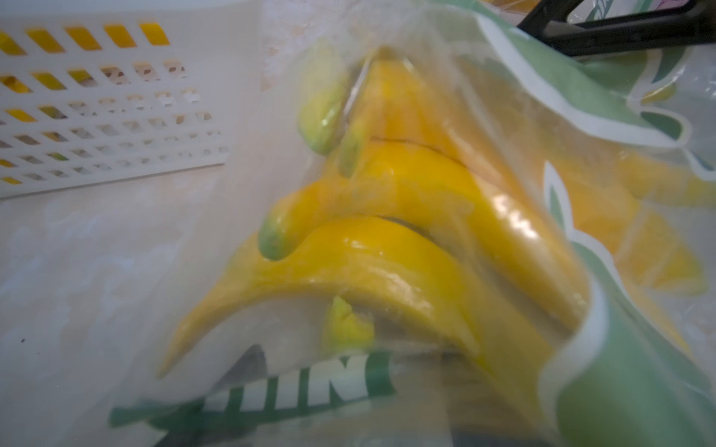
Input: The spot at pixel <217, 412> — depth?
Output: 6.5 centimetres
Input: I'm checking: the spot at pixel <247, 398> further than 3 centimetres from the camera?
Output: Yep
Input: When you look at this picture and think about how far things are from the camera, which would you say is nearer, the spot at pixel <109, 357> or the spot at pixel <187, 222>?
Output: The spot at pixel <109, 357>
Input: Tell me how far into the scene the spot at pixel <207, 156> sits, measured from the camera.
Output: 15.2 centimetres
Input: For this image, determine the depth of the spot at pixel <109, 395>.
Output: 10.8 centimetres
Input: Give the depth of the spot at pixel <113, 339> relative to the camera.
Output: 11.8 centimetres
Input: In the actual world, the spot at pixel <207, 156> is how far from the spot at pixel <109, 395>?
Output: 11.6 centimetres
